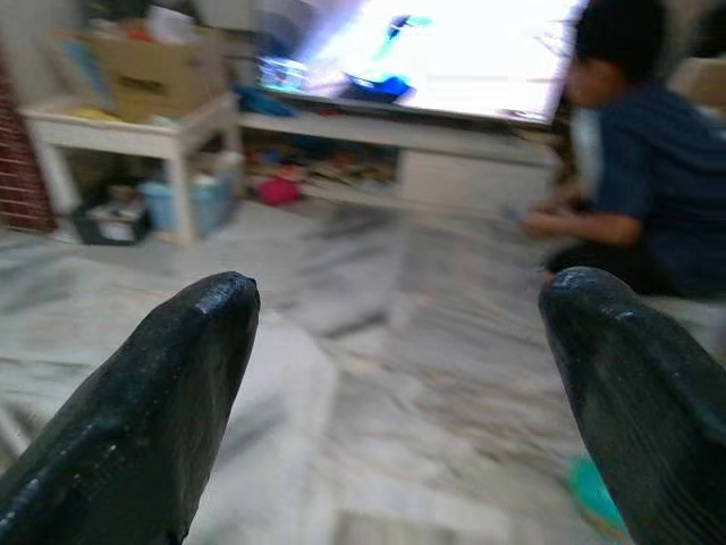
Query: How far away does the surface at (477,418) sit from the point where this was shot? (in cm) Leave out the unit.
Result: 101.8
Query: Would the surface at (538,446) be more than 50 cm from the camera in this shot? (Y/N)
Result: Y
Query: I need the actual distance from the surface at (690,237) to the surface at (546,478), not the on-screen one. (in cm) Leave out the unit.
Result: 55.5
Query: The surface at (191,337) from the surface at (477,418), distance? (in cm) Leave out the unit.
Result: 103.9
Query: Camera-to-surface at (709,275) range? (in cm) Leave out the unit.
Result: 91.3
